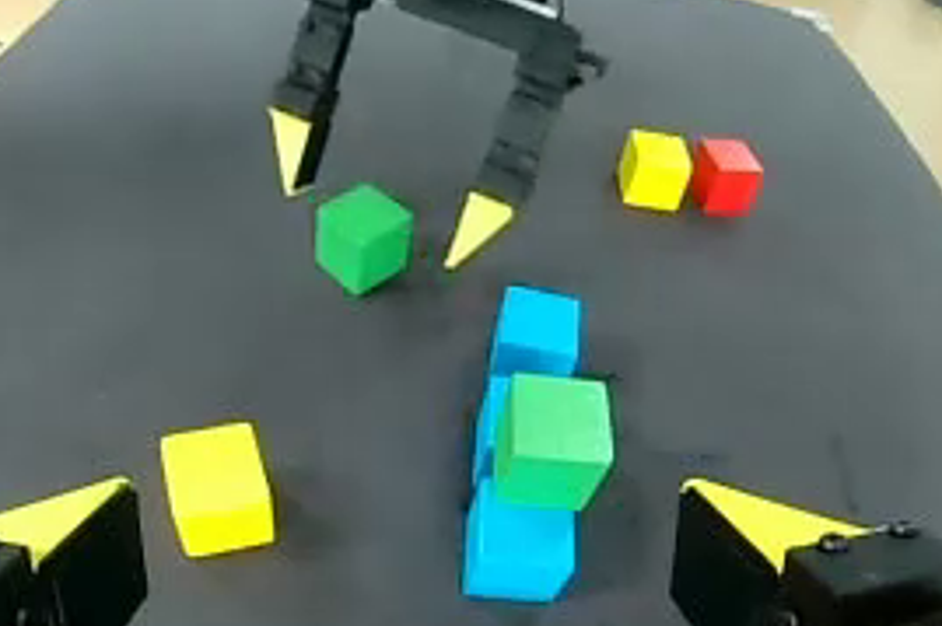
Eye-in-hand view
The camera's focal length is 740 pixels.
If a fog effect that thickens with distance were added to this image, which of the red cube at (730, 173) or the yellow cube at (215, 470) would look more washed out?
the red cube

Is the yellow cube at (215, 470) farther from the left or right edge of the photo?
right

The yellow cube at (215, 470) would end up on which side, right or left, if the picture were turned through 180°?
right

